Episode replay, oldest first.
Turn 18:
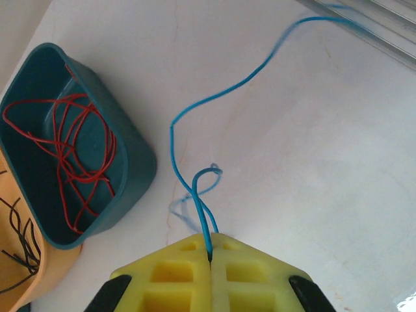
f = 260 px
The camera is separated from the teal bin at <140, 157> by 27.6 centimetres.
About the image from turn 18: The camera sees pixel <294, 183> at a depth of 24.3 centimetres.
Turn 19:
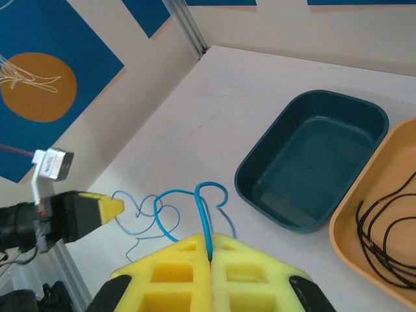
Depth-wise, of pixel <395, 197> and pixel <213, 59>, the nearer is pixel <395, 197>.
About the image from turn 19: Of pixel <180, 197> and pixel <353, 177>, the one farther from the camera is pixel <180, 197>.
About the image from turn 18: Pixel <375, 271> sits 21.1 centimetres from the camera.
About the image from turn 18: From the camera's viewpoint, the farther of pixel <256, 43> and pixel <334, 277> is pixel <256, 43>.
